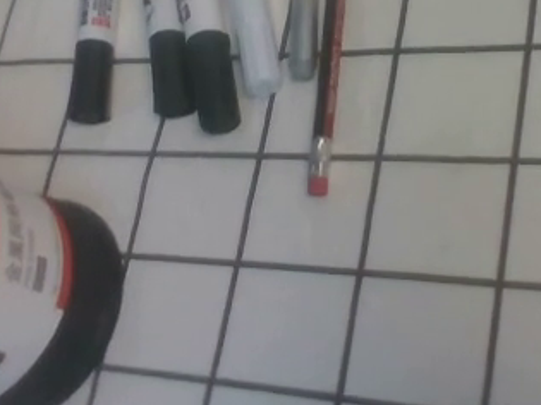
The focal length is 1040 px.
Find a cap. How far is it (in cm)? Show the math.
Location: (91, 83)
Edges: (87, 124), (94, 40)
Apparent size = √((94 - 87)² + (124 - 40)²) = 84 px
Physical size ≈ 3.4 cm
Distance from the camera = focal length · physical size / apparent size = 1040 · 3.4 / 84 = 42.1 cm
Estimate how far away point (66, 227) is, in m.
0.353
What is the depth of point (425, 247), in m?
0.328
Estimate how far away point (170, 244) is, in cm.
37.1
